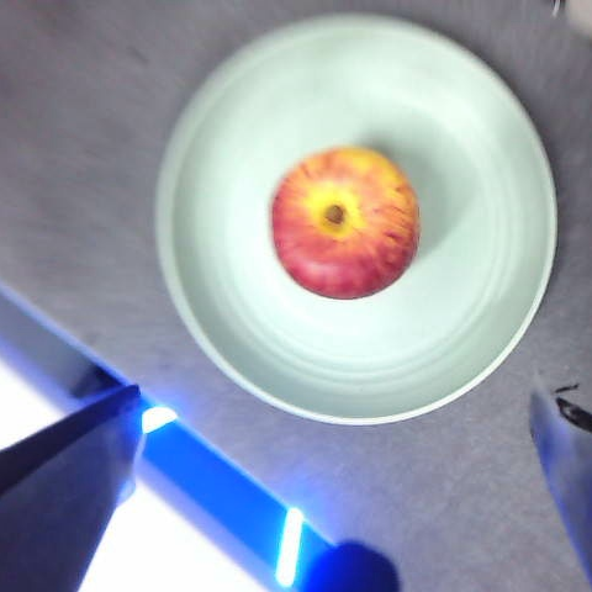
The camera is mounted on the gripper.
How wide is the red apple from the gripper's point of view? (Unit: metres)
About 0.064 metres

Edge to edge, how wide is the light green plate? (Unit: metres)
About 0.201 metres

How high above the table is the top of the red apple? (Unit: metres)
About 0.070 metres

